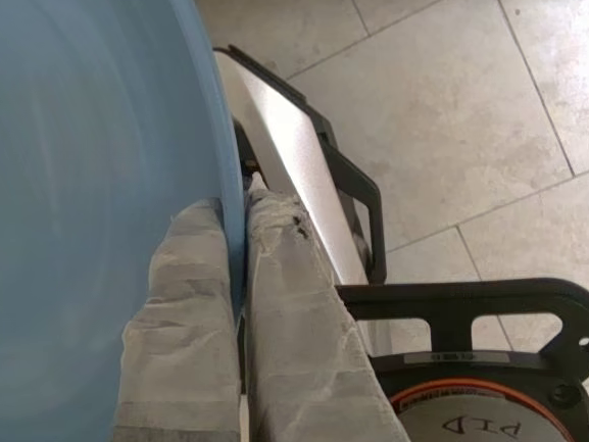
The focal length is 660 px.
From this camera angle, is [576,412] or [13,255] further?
[576,412]

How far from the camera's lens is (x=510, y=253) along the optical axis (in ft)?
3.752

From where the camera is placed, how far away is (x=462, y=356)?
283mm

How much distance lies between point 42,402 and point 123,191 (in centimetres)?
7.2

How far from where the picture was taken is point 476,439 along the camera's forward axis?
0.227 metres

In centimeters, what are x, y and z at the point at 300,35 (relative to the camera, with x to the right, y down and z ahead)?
(0.6, -30.1, 109.8)

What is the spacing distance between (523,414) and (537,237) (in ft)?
3.056

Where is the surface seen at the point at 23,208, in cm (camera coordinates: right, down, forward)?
(-7.6, -0.4, 17.7)

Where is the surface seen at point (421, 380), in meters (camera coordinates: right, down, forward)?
(0.049, 0.063, 0.270)

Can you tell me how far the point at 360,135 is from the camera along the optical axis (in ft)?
3.694

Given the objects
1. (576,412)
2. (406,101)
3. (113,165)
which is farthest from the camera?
(406,101)

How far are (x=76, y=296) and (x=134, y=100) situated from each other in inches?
2.37

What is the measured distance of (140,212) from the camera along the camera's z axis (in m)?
0.164

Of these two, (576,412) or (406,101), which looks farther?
(406,101)

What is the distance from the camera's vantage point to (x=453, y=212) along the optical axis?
3.737ft

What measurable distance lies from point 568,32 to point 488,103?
0.142 metres

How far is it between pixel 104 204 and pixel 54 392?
0.061 m

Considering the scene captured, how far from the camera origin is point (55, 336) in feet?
0.604

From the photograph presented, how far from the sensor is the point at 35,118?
0.168 m

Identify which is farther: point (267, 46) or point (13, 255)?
point (267, 46)

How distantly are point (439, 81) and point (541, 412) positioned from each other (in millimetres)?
884

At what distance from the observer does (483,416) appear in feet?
0.795

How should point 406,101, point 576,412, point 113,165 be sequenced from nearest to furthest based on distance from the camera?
point 113,165
point 576,412
point 406,101
